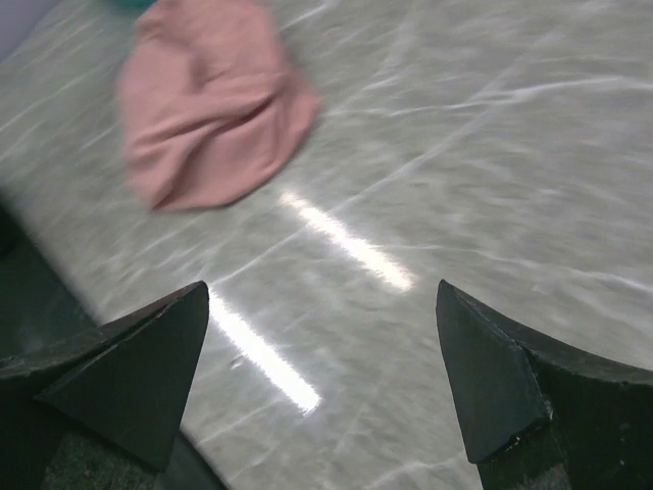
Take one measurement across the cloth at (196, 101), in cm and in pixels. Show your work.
Actual size: about 20.1 cm
Endpoints: (121, 110), (310, 89)
Size in pixels = sqrt((310 - 121)^2 + (110 - 89)^2) = 190 px
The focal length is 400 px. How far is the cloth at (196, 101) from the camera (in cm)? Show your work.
Depth = focal length * actual size / size in pixels = 400 * 20.1 / 190 = 42.3 cm
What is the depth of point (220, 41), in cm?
43.0
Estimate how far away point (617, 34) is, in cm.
35.9
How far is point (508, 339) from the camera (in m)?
0.090
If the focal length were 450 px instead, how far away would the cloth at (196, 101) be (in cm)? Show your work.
Depth = focal length * actual size / size in pixels = 450 * 20.1 / 190 = 47.6 cm
